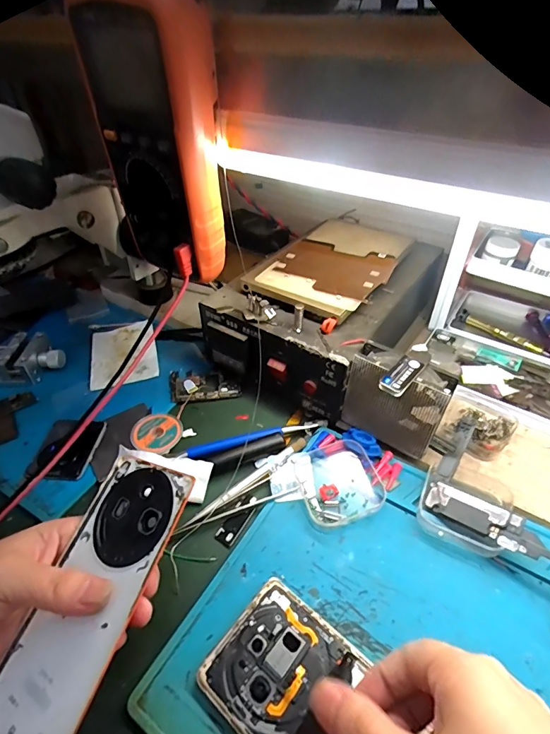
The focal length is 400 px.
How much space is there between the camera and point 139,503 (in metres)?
0.256

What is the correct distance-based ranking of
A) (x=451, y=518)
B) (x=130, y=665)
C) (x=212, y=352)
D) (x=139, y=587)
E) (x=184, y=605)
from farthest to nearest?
1. (x=212, y=352)
2. (x=451, y=518)
3. (x=184, y=605)
4. (x=130, y=665)
5. (x=139, y=587)

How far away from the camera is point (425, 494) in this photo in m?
0.319

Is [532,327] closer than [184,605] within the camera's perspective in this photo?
No

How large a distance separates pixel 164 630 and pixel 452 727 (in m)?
0.184

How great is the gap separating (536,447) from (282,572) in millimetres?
264

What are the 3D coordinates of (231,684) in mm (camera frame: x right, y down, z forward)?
(-26, 184, 232)

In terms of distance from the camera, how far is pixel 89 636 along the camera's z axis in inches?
8.35

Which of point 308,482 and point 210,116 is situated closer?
point 210,116

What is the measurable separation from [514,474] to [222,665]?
27.9 centimetres

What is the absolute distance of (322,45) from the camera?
1.124 feet

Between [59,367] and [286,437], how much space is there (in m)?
0.262

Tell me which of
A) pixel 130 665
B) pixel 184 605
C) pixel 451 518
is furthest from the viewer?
pixel 451 518

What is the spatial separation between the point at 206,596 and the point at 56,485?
0.163 metres

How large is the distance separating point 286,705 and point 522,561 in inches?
7.51

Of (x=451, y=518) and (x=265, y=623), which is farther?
(x=451, y=518)

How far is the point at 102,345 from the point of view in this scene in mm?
473

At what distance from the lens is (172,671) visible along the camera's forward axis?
24.2cm

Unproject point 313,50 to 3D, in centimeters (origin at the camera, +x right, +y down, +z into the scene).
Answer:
(3.2, -26.6, 33.7)

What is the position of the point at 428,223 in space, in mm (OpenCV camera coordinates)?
(222, -208, 584)

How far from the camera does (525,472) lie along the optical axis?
1.166ft

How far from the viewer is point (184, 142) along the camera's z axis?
9.93 inches

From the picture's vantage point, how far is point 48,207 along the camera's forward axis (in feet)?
0.961
